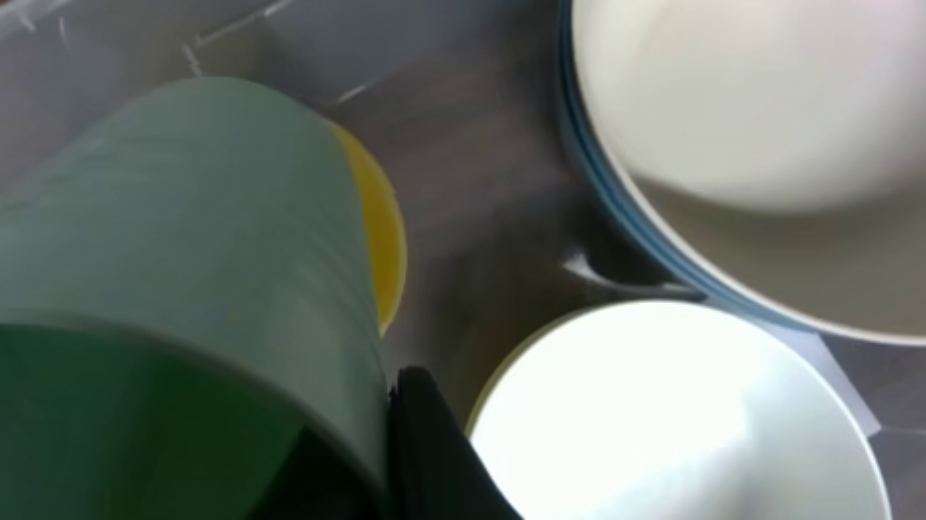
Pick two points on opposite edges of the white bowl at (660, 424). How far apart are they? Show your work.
Actual size ≈ 11.0 cm
Opposite edges: (473, 417), (850, 417)
Size in the image = 850 − 473 = 377 px
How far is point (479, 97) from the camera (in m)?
0.280
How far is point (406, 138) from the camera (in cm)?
27.9
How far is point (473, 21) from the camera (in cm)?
28.5
